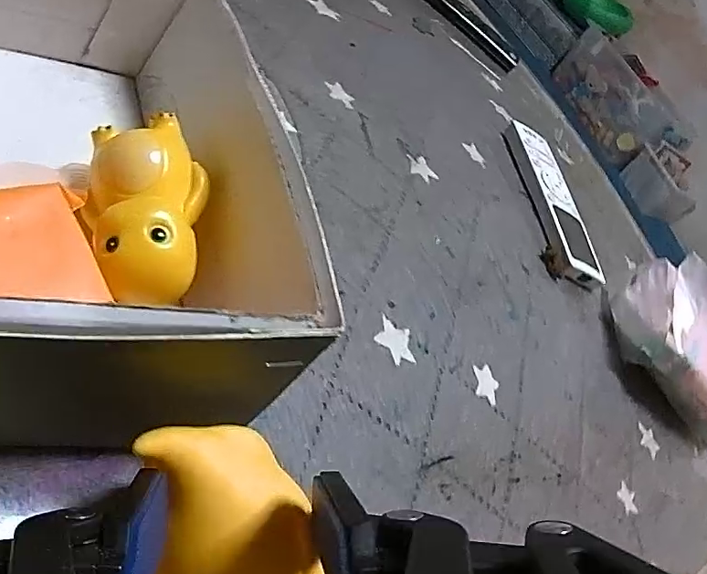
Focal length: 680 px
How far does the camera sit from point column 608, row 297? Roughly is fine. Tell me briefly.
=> Close to 0.51 metres.
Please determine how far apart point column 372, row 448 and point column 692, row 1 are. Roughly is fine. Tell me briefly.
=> Best guess: 2.28 metres.
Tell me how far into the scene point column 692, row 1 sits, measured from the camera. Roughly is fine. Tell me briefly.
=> Looks like 1.94 metres.
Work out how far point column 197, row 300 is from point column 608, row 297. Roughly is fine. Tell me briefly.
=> 0.38 metres or so.
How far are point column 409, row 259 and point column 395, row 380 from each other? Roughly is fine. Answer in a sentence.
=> I get 0.08 metres.
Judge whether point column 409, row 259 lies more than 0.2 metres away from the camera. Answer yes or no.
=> yes
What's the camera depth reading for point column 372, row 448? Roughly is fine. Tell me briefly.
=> 0.26 metres or so.
